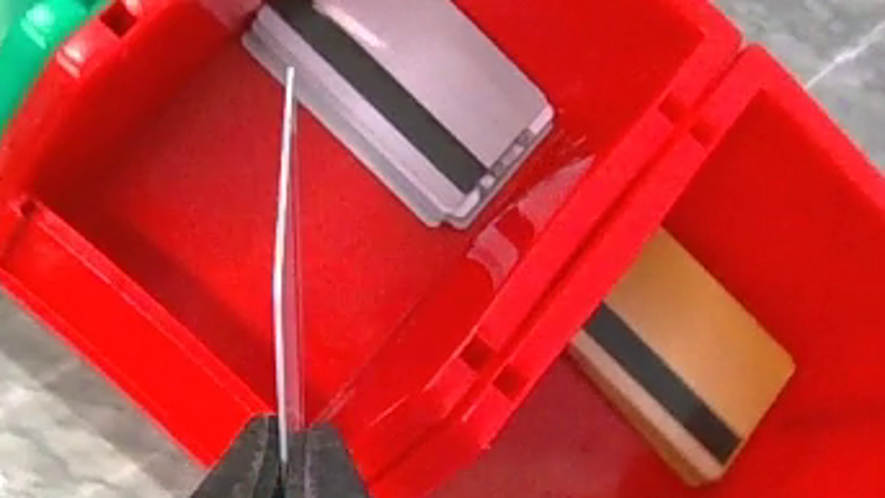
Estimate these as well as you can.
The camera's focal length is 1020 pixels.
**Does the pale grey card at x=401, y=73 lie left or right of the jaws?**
Right

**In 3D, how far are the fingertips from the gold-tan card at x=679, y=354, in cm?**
Roughly 21.5 centimetres

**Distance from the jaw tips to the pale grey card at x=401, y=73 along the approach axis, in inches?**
Roughly 7.2 inches

